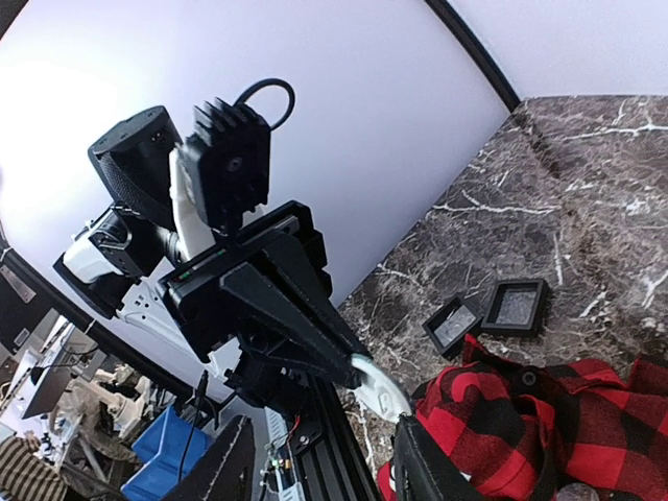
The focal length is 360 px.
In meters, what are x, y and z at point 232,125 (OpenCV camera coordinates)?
(-0.035, -0.047, 0.126)

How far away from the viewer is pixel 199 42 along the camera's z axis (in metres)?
0.56

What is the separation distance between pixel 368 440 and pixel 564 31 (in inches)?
28.39

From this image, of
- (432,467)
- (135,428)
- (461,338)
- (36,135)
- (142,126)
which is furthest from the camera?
(135,428)

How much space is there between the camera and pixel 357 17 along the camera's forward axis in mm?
606

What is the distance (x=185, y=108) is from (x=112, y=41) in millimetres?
212

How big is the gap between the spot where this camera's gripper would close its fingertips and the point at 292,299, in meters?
0.09

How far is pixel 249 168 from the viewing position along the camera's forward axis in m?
0.15

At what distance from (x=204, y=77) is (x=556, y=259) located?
638mm

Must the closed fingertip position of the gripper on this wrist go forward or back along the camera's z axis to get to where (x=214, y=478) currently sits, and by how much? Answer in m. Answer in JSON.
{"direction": "back", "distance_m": 0.033}

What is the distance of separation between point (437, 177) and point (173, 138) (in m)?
0.63

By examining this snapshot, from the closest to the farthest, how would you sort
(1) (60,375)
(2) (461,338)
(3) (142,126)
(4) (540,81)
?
(3) (142,126), (2) (461,338), (4) (540,81), (1) (60,375)

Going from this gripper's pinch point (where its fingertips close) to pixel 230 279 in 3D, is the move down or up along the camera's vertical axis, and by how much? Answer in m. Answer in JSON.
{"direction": "up", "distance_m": 0.038}

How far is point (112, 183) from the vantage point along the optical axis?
0.21 m

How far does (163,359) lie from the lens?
2.352 ft

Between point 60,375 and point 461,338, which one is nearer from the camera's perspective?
point 461,338

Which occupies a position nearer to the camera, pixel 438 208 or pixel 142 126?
pixel 142 126

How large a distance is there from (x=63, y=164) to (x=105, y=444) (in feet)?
10.98

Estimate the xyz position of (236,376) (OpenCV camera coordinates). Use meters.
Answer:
(-0.126, 0.180, 0.481)

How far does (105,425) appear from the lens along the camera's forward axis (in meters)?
2.63

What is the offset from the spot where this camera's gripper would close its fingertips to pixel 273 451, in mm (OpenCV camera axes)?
(-83, 279, 430)

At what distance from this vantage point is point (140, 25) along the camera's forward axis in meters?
0.52

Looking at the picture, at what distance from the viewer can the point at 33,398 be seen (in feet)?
2.18

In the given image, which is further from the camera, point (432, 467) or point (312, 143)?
point (312, 143)

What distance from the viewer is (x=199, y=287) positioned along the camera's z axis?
0.548 ft

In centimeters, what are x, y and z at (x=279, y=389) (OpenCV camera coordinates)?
(-6.9, 21.3, 51.8)

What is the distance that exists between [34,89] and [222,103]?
0.70 m
